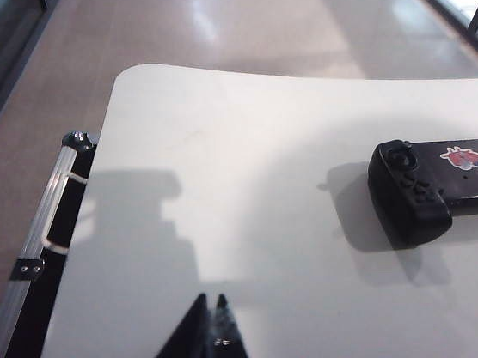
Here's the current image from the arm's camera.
Q: Is the red-and-white cartoon sticker on the gripper's right or left side?
A: Right.
Q: Is the remote control on the gripper's right or left side?
A: Right.
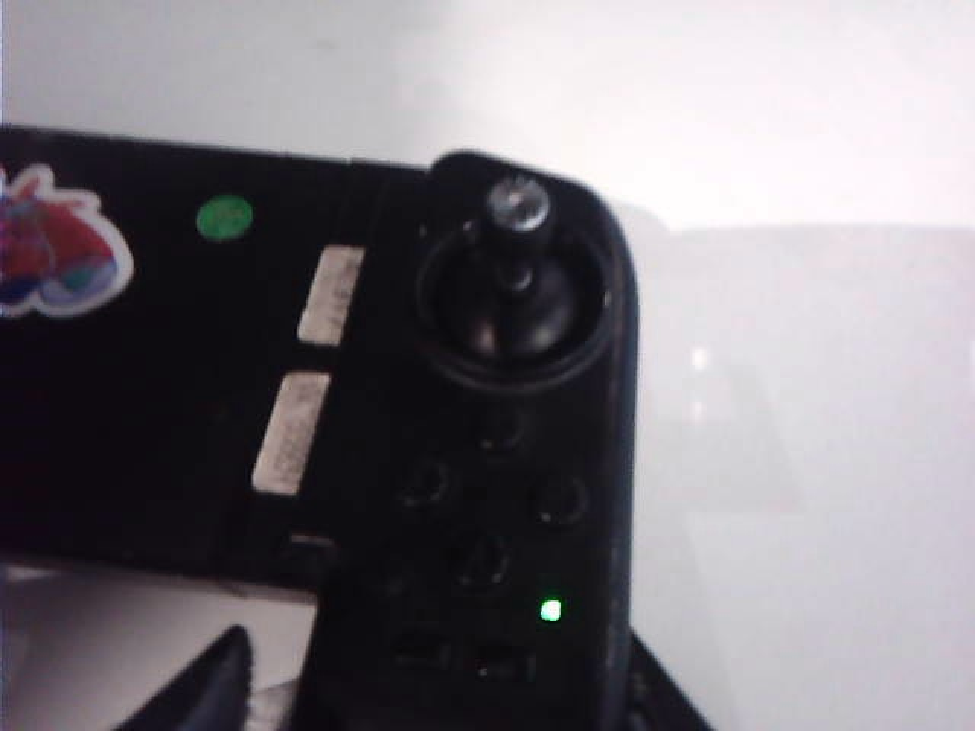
Q: Is the remote control at <343, 381> on the gripper's right or left side?
A: Left.
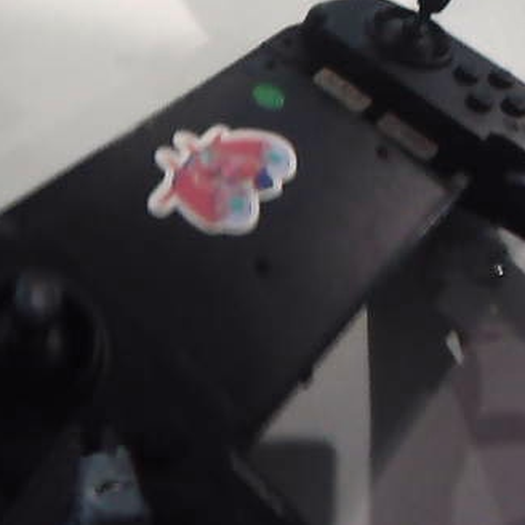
Q: Is the red-and-white cartoon sticker on the gripper's right or left side?
A: Right.
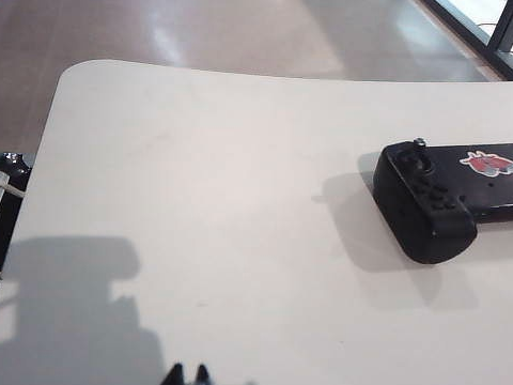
Q: Is the red-and-white cartoon sticker on the gripper's right or left side?
A: Right.
